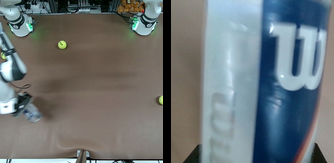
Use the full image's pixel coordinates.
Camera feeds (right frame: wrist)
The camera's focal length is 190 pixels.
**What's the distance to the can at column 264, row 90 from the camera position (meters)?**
Around 0.110 meters.

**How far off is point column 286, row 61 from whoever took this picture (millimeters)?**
The camera is 108 millimeters from point column 286, row 61.

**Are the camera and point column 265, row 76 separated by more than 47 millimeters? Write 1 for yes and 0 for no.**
1

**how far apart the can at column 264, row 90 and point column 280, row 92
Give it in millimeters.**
Estimated: 10 millimeters.

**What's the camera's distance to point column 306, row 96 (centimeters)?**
That's 11.6 centimeters.

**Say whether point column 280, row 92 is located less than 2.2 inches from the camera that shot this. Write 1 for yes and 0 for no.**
0

